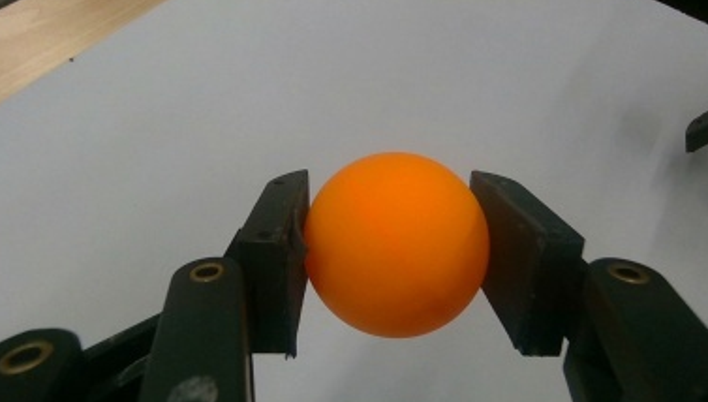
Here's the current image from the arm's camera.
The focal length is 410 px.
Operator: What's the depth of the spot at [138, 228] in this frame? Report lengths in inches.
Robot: Around 8.8 inches
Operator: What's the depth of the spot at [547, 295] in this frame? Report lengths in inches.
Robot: Around 3.1 inches
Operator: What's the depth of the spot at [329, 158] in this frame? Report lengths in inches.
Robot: Around 10.4 inches
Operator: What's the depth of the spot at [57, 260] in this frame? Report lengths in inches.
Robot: Around 8.3 inches
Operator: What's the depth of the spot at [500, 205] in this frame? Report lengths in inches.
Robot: Around 3.6 inches
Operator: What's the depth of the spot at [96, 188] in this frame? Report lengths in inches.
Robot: Around 9.1 inches
